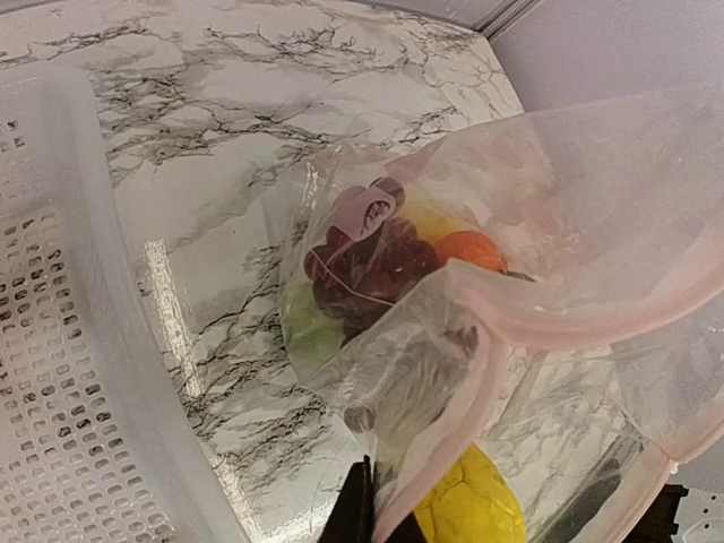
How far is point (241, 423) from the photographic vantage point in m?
0.245

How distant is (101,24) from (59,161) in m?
0.157

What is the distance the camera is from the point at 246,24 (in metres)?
0.321

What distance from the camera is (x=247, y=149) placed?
0.295 m

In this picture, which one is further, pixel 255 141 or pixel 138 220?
pixel 255 141

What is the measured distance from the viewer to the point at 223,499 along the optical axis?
0.224 meters

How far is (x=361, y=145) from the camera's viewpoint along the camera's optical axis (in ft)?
1.162

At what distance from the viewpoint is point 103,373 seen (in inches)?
8.04

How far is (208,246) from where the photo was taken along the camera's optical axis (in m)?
0.263

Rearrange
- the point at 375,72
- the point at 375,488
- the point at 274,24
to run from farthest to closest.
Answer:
the point at 375,72, the point at 274,24, the point at 375,488

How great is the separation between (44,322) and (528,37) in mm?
733

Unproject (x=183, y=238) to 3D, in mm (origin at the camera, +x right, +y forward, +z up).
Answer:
(-135, 255, 30)

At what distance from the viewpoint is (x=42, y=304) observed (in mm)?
191

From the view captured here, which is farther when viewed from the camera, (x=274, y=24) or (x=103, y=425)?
(x=274, y=24)

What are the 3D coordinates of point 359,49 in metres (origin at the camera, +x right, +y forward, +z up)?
(-0.011, 0.389, 0.267)

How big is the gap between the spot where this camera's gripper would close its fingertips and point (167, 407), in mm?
191

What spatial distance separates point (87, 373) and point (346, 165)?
270 millimetres

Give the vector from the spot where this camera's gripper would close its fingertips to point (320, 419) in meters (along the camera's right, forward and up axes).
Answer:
(-0.037, 0.181, -0.053)

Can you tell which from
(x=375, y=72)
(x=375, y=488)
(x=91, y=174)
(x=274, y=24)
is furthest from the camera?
(x=375, y=72)

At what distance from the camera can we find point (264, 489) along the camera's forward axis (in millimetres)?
240

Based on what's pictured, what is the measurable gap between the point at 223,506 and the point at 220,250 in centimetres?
18.6

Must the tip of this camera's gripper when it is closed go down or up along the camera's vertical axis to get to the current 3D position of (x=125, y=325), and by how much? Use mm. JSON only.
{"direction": "up", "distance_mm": 22}

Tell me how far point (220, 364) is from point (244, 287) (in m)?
0.059

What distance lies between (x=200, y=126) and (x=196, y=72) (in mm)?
61

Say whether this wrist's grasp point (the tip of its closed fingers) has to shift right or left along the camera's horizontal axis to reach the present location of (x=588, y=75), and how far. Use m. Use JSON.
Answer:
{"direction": "right", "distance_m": 0.337}

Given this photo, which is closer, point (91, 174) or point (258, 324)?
point (91, 174)

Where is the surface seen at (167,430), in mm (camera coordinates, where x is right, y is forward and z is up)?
(-135, 219, -102)
